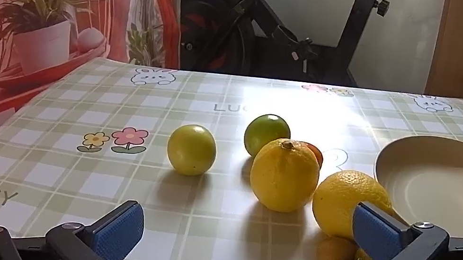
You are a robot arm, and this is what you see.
Which is the far one, the exercise bike at (262, 11) or the empty cream plate at (458, 186)? -> The exercise bike.
How wide does the yellow-green fruit at (191, 149) measure, in cm? -> Roughly 4.6 cm.
check: width of the lemon at (285, 175) < 7 cm? Return a boolean. -> True
What's the length of the vector from the exercise bike at (262, 11) to the yellow-green fruit at (191, 149), in cm? -> Roughly 99.7 cm.
